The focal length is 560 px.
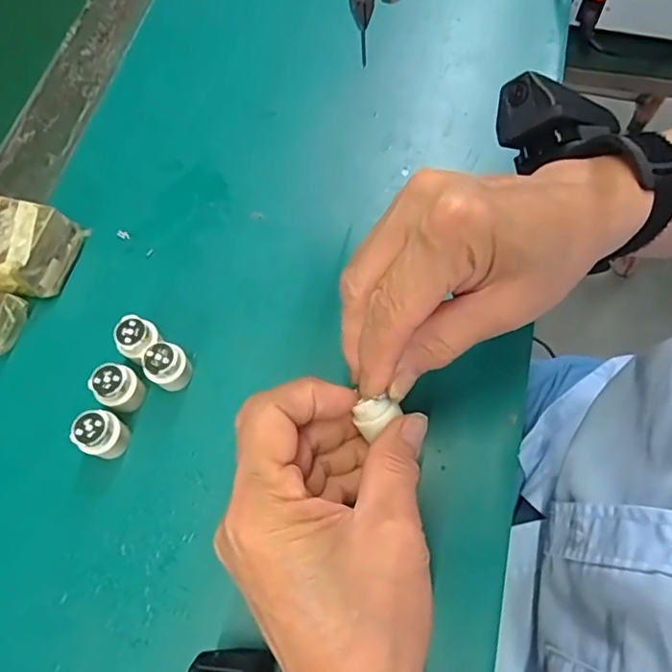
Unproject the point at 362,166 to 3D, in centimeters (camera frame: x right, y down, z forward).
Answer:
(1.7, -10.7, 35.3)

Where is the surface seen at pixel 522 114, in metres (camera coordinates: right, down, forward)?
(0.089, -0.105, 0.265)

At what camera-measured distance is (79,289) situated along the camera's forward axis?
329mm

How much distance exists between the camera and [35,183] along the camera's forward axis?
36.3cm

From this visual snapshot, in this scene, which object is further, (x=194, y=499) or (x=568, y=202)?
(x=194, y=499)

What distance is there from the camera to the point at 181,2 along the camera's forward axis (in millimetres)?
432

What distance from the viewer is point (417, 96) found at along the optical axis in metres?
0.376

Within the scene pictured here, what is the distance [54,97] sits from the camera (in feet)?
1.290

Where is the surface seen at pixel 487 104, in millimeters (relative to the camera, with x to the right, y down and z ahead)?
(98, -150, 361)

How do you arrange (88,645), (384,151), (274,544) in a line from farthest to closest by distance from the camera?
1. (384,151)
2. (88,645)
3. (274,544)

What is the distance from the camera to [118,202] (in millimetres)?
350

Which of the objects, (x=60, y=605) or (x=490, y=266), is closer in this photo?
(x=490, y=266)

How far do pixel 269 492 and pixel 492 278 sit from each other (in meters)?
0.111

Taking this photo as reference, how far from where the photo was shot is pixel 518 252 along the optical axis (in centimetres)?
20.3

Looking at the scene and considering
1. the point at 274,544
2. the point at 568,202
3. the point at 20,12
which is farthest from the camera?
the point at 20,12

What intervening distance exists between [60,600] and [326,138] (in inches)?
11.67

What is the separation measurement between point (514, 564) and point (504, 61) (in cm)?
34.4

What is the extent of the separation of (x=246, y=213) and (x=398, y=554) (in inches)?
8.99

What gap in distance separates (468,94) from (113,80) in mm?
249

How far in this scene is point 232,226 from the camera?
0.342 meters

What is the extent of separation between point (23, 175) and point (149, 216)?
0.095 meters

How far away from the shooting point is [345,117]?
1.198ft

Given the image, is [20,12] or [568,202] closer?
[568,202]
